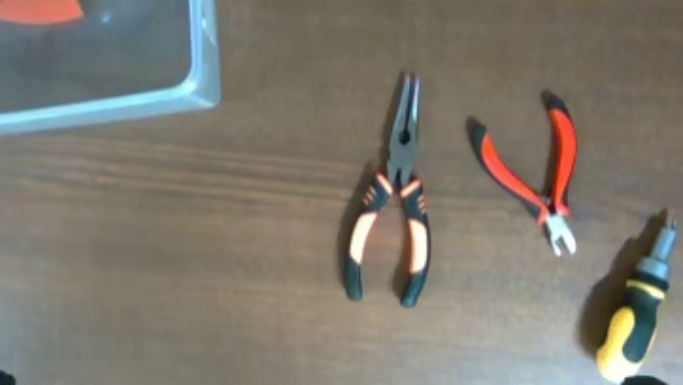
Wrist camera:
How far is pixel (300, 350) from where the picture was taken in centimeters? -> 45.6 cm
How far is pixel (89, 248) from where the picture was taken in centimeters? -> 46.7 cm
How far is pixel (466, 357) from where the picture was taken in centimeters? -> 45.0 cm
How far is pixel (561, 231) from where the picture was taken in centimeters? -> 44.5 cm
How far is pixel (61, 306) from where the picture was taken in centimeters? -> 46.5 cm
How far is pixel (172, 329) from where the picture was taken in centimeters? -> 46.1 cm
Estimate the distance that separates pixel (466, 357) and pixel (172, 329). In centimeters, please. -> 22.0 cm
